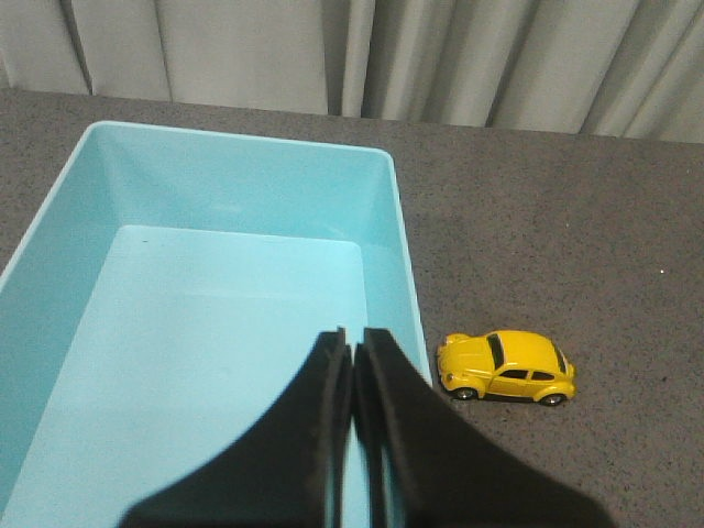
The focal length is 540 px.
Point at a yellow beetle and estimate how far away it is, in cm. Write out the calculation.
Location: (507, 363)
Opposite edges: (436, 360), (576, 371)
Span in pixels = √((576 - 436)² + (371 - 360)²) = 140 px
Actual span ≈ 10.6 cm
Depth = focal length · actual span / span in pixels = 540 · 10.6 / 140 = 40.9 cm
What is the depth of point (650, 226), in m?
0.603
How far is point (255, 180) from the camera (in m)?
0.454
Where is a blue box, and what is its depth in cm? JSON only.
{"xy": [182, 266], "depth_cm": 45.4}
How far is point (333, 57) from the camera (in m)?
0.645
